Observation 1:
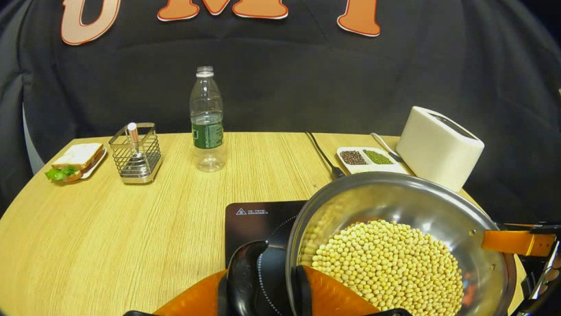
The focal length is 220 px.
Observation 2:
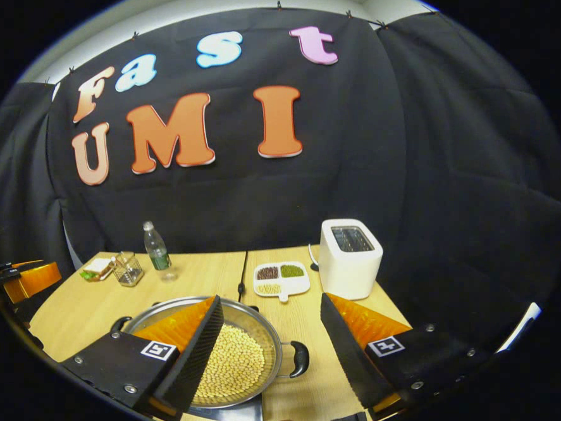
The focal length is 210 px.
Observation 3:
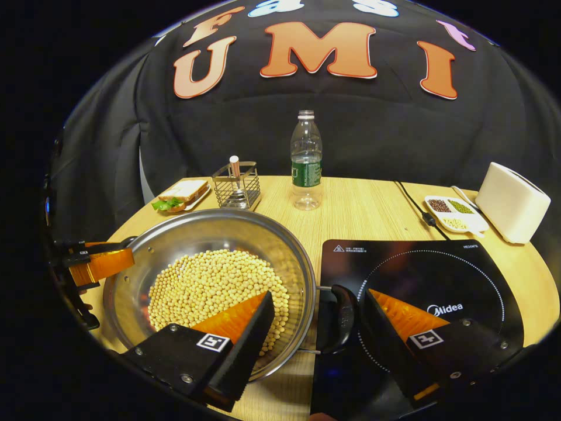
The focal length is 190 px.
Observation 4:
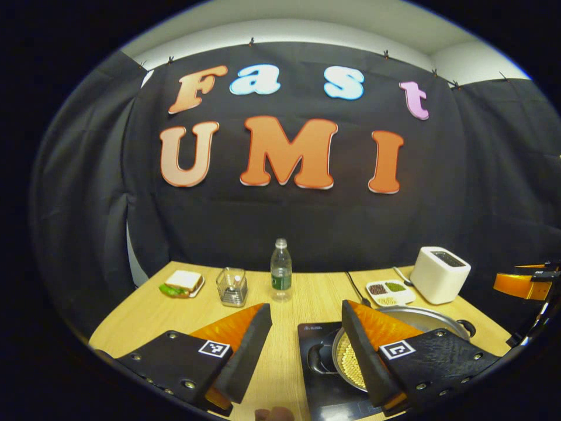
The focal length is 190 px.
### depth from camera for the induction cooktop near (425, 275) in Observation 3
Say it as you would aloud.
sixteen centimetres

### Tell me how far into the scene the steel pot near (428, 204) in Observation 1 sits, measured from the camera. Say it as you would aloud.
twenty-four centimetres

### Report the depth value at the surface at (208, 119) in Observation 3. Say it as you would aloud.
fifty-four centimetres

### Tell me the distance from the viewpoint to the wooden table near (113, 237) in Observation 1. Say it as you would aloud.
twenty-four centimetres

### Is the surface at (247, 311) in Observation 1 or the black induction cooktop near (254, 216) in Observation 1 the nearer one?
the surface at (247, 311) in Observation 1

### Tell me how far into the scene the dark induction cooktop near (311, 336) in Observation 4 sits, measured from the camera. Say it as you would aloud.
thirty-one centimetres

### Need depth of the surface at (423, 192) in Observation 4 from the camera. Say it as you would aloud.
sixty-seven centimetres

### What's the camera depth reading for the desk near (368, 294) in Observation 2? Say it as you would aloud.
forty-three centimetres

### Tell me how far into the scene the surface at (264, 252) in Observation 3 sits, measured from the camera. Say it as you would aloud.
twenty-four centimetres

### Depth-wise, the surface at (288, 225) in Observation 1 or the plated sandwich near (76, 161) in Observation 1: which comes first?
the surface at (288, 225) in Observation 1

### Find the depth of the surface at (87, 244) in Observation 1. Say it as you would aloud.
twenty-one centimetres

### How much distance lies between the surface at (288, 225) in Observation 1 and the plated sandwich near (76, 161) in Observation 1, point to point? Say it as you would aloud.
forty-six centimetres

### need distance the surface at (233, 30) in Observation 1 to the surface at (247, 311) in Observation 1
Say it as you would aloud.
sixty-four centimetres

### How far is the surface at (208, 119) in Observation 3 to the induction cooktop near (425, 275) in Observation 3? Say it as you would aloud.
seventy-three centimetres

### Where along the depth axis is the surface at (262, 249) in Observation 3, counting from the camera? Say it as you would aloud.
twenty-four centimetres

